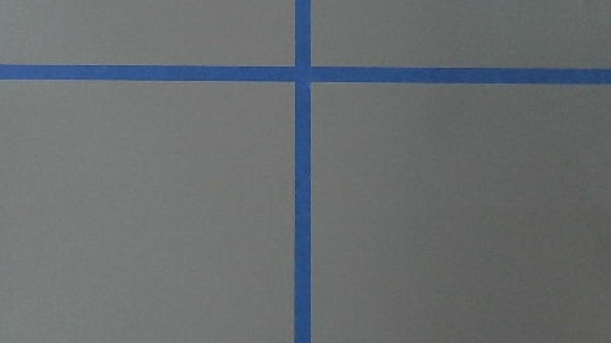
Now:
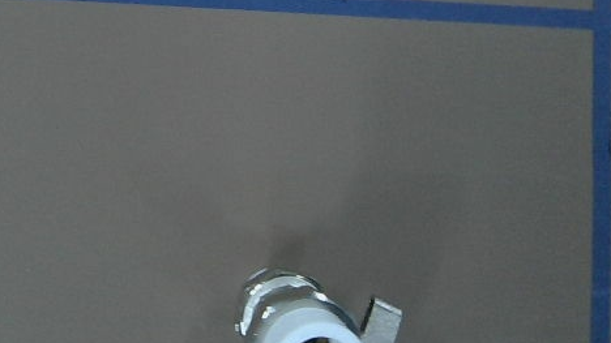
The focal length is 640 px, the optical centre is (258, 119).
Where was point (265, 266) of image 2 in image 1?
out of view
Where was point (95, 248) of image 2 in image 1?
[531, 269]
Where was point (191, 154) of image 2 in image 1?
[595, 196]
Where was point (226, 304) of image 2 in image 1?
out of view
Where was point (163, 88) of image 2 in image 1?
[571, 146]
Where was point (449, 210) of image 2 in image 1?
out of view
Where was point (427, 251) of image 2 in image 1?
out of view
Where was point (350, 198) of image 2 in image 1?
out of view
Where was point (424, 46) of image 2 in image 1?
out of view
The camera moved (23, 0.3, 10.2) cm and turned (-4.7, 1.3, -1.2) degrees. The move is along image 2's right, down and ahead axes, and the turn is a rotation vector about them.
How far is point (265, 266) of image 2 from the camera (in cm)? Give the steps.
In image 1: out of view, so can't triangulate
Depth ~ 29.6 cm
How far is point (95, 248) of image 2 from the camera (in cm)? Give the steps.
In image 1: (531, 269)
Lens distortion: small
With the camera's turn undone = (531, 269) rotated by (4.7, -1.3, 1.2) degrees = (507, 219)
Shift in x = 507 - 95 = 412 px
Pixels from centre = 507 - 258 = 249 px
Depth = (focal length * move right - pixels from centre * move ahead) / shift = (640 * 23 - 249 * 10.2) / 412 = (14720 - 2539.8) / 412 = 12180.2 / 412 = 29.6 cm
